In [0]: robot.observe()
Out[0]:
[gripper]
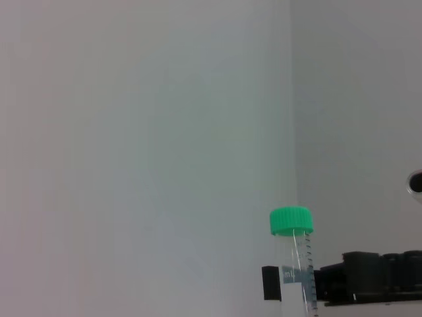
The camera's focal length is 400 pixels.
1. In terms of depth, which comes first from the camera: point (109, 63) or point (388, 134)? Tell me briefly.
That's point (109, 63).
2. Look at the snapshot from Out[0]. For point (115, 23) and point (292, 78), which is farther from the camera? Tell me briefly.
Point (292, 78) sits farther back.
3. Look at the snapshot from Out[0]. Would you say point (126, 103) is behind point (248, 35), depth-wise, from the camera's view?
No.
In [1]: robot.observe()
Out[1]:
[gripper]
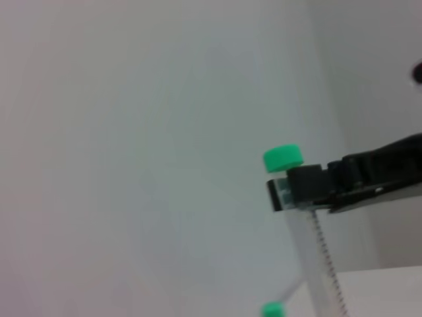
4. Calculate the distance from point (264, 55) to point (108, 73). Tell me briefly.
29.7 centimetres or so.
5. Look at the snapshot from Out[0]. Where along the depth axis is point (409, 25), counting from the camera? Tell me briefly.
Roughly 57.4 centimetres from the viewpoint.
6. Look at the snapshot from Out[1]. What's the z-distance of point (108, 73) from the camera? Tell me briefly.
Around 38.9 centimetres.
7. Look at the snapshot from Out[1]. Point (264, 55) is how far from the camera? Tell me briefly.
61.2 centimetres, roughly.
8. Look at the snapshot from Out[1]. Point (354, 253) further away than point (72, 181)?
Yes.
